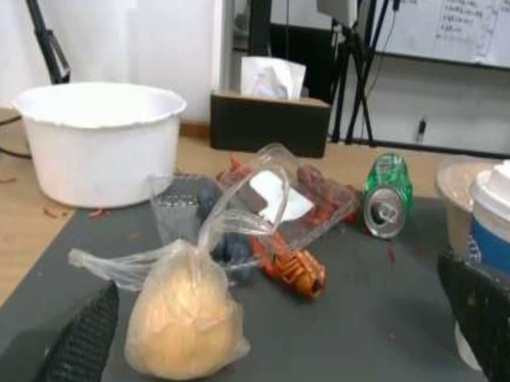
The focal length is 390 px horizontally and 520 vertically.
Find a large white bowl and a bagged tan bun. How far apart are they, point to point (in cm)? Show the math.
Large white bowl: at (100, 136), depth ≈ 45.5 cm
Bagged tan bun: at (185, 325), depth ≈ 27.1 cm
Gap in the image plane ≈ 18.9 cm
Depth gap = 45.5 - 27.1 = 18.4 cm
Straight-line distance = √(gap in the image plane² + depth gap²) = √(18.9² + 18.4²) = 26.4 cm
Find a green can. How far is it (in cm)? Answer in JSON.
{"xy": [387, 195], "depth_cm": 49.7}
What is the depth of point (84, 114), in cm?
61.9
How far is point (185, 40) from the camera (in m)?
0.748
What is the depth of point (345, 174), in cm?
70.5
